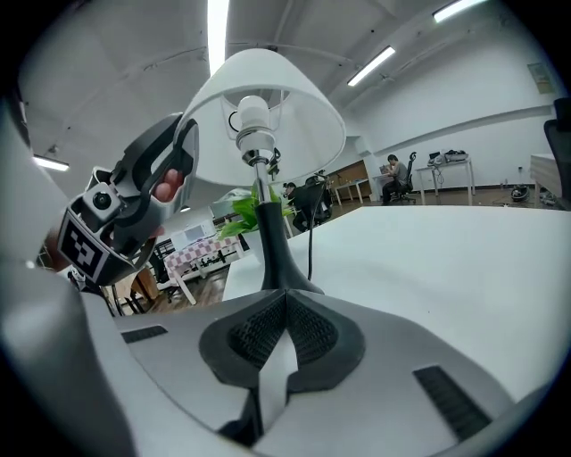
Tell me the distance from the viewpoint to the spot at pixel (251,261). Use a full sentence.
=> The z-distance from the camera to the spot at pixel (251,261) is 404 mm.
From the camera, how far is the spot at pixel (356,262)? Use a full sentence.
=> The camera sees the spot at pixel (356,262) at a depth of 241 mm.
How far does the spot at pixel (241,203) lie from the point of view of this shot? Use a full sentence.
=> From where the picture was taken, the spot at pixel (241,203) is about 299 mm away.
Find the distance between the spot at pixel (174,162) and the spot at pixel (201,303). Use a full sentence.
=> The spot at pixel (201,303) lies at a distance from the spot at pixel (174,162) of about 2136 mm.
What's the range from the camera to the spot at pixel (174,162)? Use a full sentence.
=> In camera coordinates, the spot at pixel (174,162) has a depth of 106 mm.
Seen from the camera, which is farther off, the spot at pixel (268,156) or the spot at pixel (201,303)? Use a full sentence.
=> For the spot at pixel (268,156) versus the spot at pixel (201,303), the deeper object is the spot at pixel (201,303).
